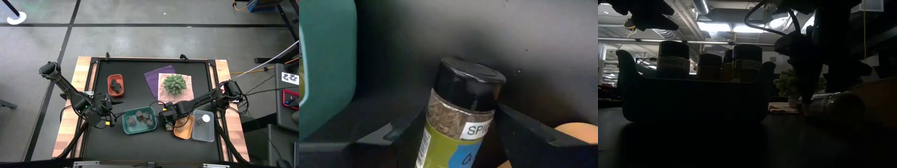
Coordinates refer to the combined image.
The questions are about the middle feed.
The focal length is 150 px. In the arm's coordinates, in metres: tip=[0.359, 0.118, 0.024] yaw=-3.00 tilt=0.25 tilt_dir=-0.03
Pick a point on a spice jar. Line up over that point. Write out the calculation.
Spice jar: pixel (460, 116)
Going straight down, the gripper lands at: (462, 109)
Offset right in the image ≈ 0.002 m
Offset up in the image ≈ 0.008 m, ignoring height (the point only appears below the landing spot because of the viewpoint)
Image right, in the arm's axes = (cos(yaw), sin(yaw)) = (cos(-3.00), sin(-3.00)) = (-0.990, -0.141)
Image up, in the arm's axes = (-sin(yaw), cos(yaw)) = (0.141, -0.990)
Move = offset right * image right + offset up * image up = 0.002 * (-0.990, -0.141) + 0.008 * (0.141, -0.990) = (-0.001, -0.008) m
Goal = tip + move = (0.359, 0.118) + (-0.001, -0.008) = (0.358, 0.110) m
Length of the move = sqrt((-0.001)^2 + (-0.008)^2) = 0.008 m
Lined up before moving (within 0.02 m)? 0.008 < 0.02, so yes
